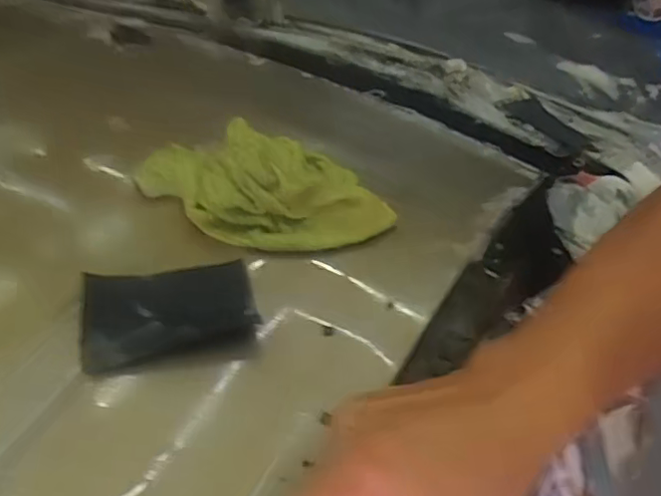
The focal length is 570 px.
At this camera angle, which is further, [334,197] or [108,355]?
[334,197]

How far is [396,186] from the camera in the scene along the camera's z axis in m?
0.550

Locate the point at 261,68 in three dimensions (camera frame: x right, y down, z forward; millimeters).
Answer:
(-89, -232, 739)

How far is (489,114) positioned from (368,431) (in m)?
0.594

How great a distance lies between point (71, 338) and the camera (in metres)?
0.367

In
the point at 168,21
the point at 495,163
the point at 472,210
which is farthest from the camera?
the point at 168,21

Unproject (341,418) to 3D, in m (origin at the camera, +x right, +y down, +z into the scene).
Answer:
(0.005, 0.081, 0.273)

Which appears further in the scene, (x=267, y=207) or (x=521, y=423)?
(x=267, y=207)

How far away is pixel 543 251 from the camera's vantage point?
49.0 cm

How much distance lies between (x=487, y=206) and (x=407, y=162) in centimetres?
9.6

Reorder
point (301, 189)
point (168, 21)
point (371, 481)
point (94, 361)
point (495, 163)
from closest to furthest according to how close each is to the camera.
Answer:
1. point (371, 481)
2. point (94, 361)
3. point (301, 189)
4. point (495, 163)
5. point (168, 21)

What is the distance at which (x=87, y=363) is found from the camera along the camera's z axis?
35.3 cm

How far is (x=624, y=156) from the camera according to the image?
69.1cm

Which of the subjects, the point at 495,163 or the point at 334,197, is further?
the point at 495,163

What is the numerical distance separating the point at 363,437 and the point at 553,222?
0.344 metres

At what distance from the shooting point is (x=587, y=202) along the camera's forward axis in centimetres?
57.7

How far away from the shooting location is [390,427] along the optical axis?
26.2cm

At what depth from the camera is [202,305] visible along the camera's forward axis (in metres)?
0.395

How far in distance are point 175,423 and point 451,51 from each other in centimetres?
186.4

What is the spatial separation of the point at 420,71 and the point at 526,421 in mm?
658

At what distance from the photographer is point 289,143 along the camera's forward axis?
0.488m

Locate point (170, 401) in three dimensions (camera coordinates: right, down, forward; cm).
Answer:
(-9.8, 9.4, 34.9)

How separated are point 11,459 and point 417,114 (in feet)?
1.751
